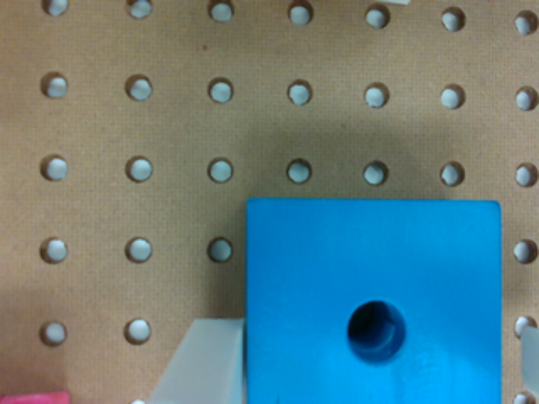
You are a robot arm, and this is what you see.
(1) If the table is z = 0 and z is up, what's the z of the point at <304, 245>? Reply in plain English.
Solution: Measured up from the table, the point at <304, 245> is at 35 millimetres.
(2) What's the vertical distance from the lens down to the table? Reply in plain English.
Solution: The camera is 166 millimetres above the table.
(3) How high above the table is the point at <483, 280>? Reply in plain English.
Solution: The point at <483, 280> is 40 millimetres above the table.
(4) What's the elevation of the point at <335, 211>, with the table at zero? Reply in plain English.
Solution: Measured up from the table, the point at <335, 211> is at 35 millimetres.
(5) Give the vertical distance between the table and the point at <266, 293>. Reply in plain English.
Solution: Relative to the table, the height of the point at <266, 293> is 35 millimetres.
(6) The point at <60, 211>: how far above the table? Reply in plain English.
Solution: Relative to the table, the height of the point at <60, 211> is 0 millimetres.
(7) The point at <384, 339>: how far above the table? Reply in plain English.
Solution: Measured up from the table, the point at <384, 339> is at 28 millimetres.
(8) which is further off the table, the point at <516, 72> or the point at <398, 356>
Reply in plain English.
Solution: The one that's higher is the point at <398, 356>.
